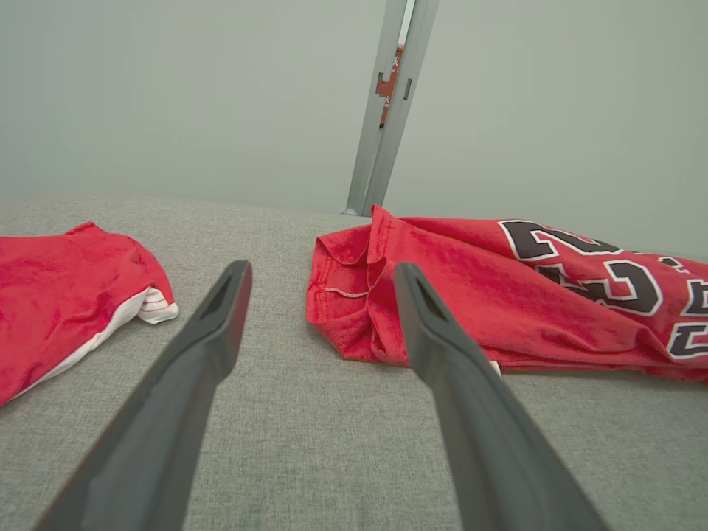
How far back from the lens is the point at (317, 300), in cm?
26.4 cm

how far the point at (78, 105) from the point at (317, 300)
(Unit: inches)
23.6 in

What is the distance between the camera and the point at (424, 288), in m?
0.095 m

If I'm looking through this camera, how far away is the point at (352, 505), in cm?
16.8 cm

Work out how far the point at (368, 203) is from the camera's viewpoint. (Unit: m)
0.752 m

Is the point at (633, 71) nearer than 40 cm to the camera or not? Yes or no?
No

